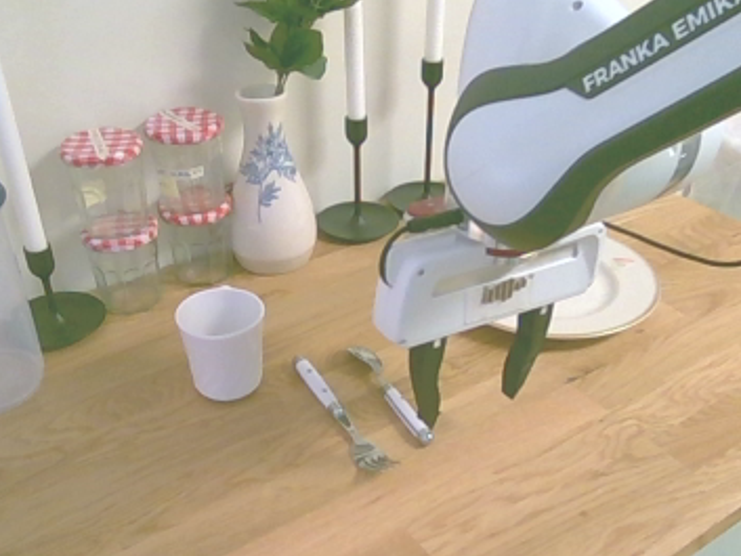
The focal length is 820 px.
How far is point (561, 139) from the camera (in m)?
0.40
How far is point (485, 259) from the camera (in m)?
0.60
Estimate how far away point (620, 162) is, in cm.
39.1
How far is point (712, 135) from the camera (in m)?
0.47
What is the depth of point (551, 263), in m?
0.64
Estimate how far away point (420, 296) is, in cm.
58.7
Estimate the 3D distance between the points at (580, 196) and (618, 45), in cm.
7.2
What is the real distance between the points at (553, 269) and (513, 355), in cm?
9.3
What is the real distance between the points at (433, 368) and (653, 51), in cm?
32.3
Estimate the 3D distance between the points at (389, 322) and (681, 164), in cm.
21.8
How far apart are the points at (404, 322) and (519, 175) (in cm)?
19.0
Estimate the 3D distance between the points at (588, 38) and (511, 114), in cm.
11.4
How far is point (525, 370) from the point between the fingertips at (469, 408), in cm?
5.8
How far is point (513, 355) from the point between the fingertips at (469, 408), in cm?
5.9
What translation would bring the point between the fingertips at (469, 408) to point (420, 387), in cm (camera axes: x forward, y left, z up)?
-4.3, 4.6, 2.0
